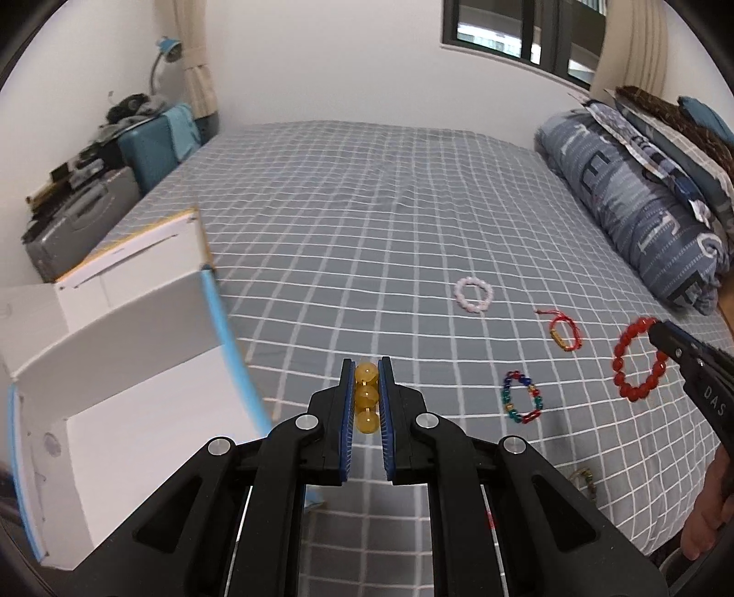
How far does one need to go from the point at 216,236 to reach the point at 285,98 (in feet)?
2.662

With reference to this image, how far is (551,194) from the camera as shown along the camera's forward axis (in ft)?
2.432

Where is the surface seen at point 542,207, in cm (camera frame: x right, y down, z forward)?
(52.7, -28.0, 68.2)

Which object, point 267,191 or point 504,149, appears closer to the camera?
point 267,191

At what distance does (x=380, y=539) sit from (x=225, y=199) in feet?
2.470

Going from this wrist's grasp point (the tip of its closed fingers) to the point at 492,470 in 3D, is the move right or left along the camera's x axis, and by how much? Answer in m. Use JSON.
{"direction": "right", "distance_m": 0.033}

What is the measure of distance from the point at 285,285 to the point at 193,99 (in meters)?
1.049

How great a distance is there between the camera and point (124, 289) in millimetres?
359

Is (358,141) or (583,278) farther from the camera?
(358,141)

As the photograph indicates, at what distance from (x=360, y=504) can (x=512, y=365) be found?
244 mm

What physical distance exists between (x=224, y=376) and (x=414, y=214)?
0.491 metres

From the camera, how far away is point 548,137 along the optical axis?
79.6cm

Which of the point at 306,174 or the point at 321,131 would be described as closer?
the point at 306,174

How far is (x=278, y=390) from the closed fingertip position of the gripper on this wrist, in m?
0.198

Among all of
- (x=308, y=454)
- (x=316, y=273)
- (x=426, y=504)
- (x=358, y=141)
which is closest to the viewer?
(x=308, y=454)

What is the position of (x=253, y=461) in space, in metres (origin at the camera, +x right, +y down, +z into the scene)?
(-0.030, 0.043, 0.063)

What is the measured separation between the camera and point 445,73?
2.573 feet

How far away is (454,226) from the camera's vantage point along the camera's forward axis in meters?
0.566

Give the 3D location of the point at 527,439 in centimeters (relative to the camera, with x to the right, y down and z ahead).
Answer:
(18.2, 15.4, 25.1)

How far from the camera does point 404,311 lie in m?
0.383

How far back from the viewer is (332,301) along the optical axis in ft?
1.285

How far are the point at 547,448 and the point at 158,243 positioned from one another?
2.114ft

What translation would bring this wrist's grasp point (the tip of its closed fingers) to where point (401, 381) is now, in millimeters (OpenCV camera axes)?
(41, 54, 175)

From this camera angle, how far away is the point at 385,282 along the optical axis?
427mm

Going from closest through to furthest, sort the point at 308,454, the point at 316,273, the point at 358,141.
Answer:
the point at 308,454 < the point at 316,273 < the point at 358,141

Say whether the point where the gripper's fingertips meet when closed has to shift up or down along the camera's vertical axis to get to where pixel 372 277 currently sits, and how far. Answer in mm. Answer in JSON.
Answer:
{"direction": "up", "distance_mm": 73}

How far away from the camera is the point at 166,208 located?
62.0cm
